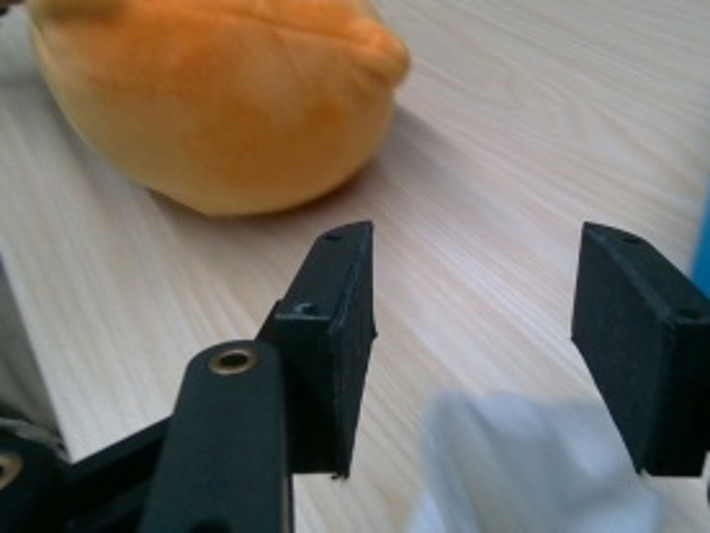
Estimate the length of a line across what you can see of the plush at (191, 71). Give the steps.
Physical size ≈ 12.3 cm
Edges: (52, 88), (402, 46)
Apparent size = √((402 - 52)² + (88 - 46)²) = 353 px
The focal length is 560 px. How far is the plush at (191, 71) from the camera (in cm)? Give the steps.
Distance = focal length · physical size / apparent size = 560 · 12.3 / 353 = 19.5 cm
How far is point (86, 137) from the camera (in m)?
0.207
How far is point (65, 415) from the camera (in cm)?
17.7
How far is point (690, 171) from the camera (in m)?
0.241
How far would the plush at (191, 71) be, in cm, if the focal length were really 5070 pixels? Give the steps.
Distance = focal length · physical size / apparent size = 5070 · 12.3 / 353 = 176.7 cm
